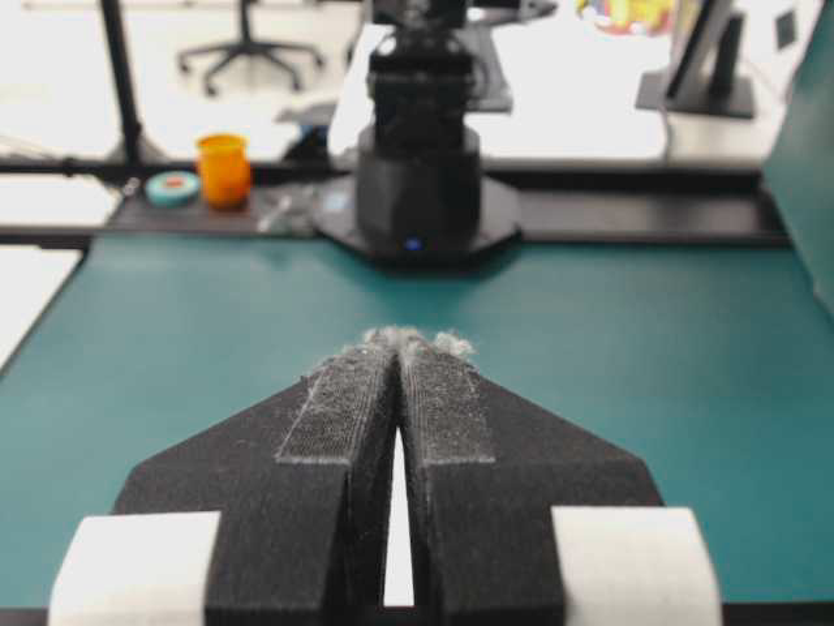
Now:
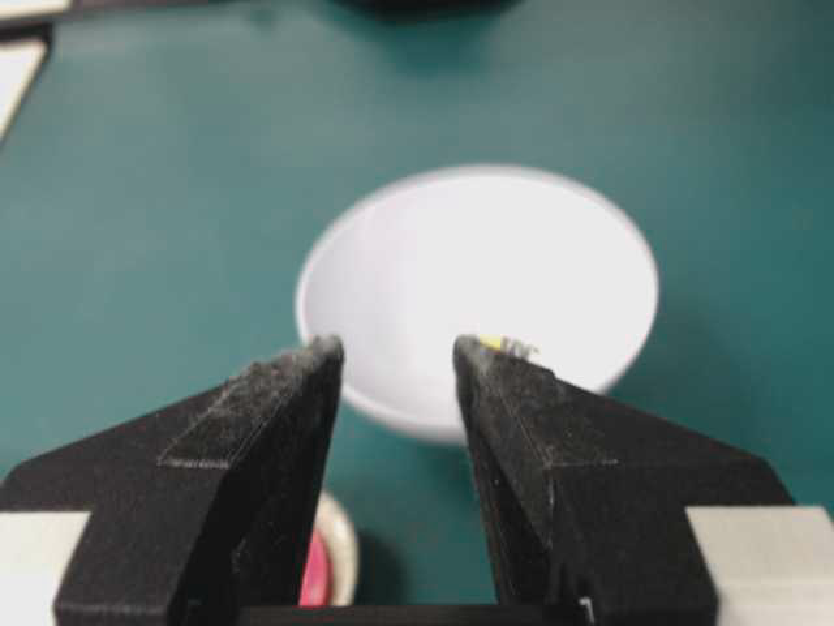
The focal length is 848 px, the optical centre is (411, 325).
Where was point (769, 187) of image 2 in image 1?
[693, 458]
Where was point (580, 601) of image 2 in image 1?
on the gripper
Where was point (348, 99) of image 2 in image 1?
[343, 337]
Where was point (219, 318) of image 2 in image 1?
hidden
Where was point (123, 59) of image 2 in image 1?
[150, 276]
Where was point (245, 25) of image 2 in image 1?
[261, 262]
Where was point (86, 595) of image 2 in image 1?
on the gripper
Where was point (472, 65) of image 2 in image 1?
[452, 322]
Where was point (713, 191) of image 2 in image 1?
[646, 456]
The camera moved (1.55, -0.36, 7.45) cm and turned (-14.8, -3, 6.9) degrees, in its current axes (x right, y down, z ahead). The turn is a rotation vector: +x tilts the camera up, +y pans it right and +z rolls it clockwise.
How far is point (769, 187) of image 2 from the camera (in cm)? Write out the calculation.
Same point in image 1: (693, 458)
Lens distortion: small
Without the rotation = (693, 458) rotated by (14.8, 3, -6.9) degrees = (744, 200)
Disparity in x = 744 - 769 = -25 px
Pixels from centre = 744 - 411 = 333 px
Depth = (focal length · move right - pixels from centre · move ahead) / disparity = (848 · 1.55 - 333 · 7.45) / (-25) = (1314.4 - 2480.85) / (-25) = -1166.45 / (-25) = 46.7 cm
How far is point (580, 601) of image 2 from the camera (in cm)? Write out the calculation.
Same point in image 1: it moves with the camera, so can't triangulate
Depth ≈ 8.3 cm
